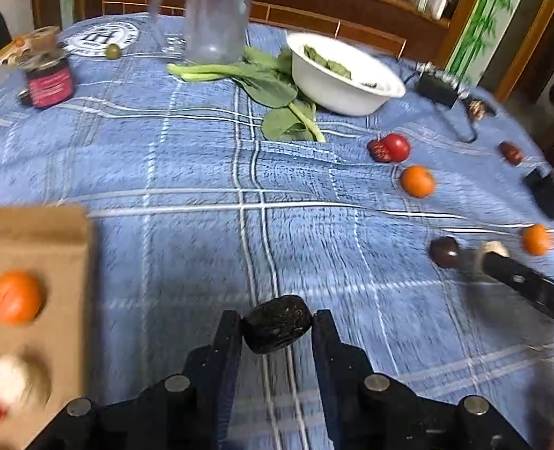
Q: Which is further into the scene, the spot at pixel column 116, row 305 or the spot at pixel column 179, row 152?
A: The spot at pixel column 179, row 152 is the farther one.
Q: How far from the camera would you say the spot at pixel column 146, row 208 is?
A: I'd say 0.229 m.
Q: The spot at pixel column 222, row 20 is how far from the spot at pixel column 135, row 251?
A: approx 0.280 m
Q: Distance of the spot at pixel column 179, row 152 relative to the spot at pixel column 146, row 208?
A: Estimated: 0.066 m.
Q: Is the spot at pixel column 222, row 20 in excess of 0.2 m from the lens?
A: yes
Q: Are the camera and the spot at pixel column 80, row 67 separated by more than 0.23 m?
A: yes
